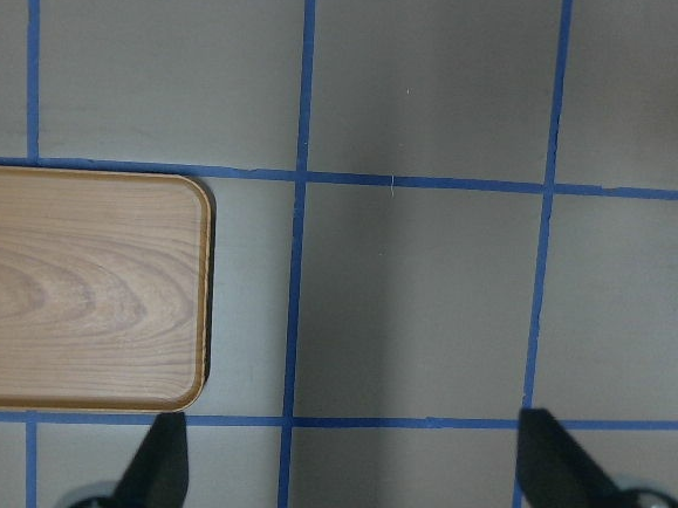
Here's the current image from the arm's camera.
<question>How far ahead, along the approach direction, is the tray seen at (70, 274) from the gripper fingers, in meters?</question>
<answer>0.340 m</answer>
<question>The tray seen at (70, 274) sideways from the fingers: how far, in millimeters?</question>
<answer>left 231 mm</answer>
